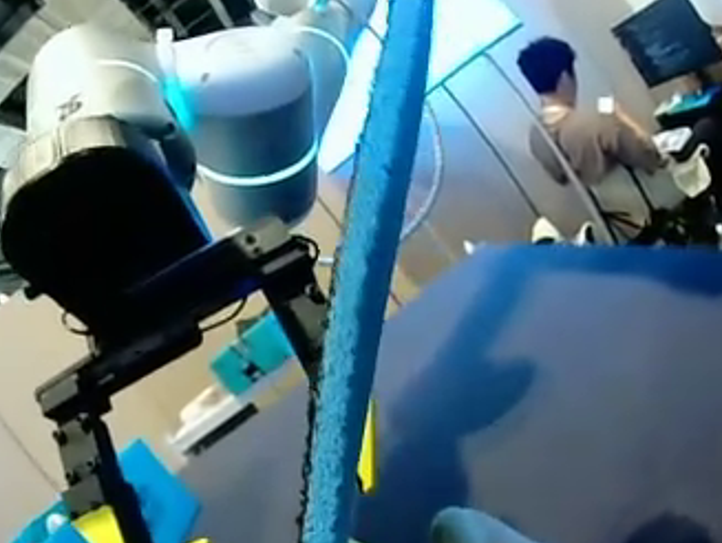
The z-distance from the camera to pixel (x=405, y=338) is 28.7 in.
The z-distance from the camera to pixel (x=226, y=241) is 7.2 in.
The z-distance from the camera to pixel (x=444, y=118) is 79.0 in.
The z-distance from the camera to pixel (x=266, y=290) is 7.1 in.
